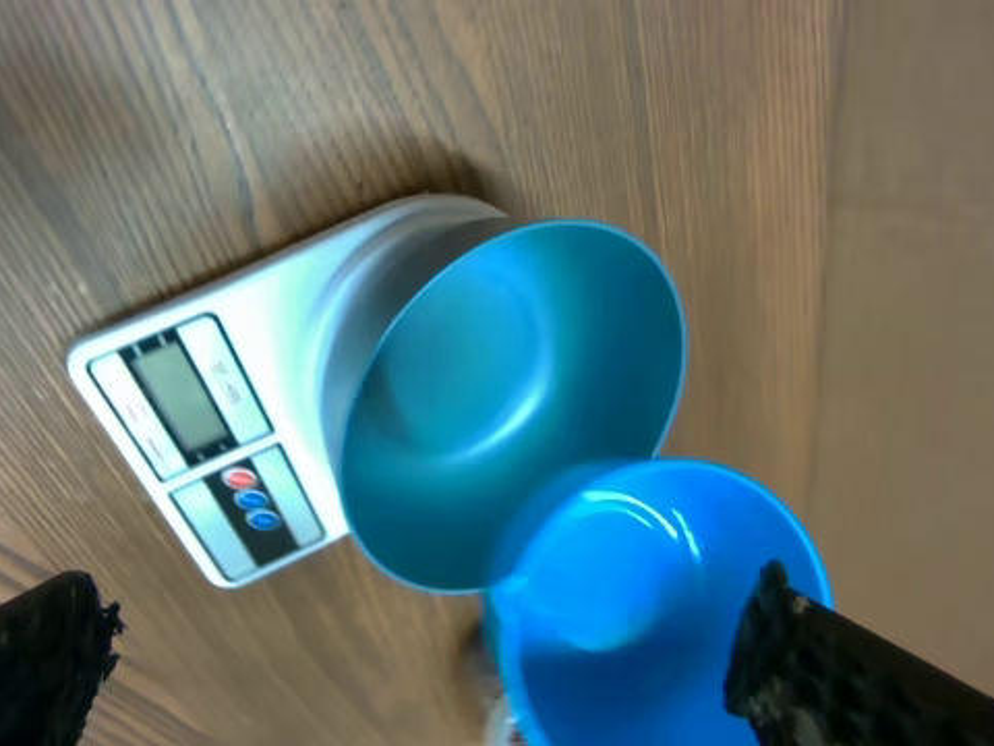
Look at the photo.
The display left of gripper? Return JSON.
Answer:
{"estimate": true}
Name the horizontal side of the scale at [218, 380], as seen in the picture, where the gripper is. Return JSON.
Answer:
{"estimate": "right"}
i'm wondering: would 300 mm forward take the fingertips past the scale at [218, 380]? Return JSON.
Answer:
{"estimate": true}
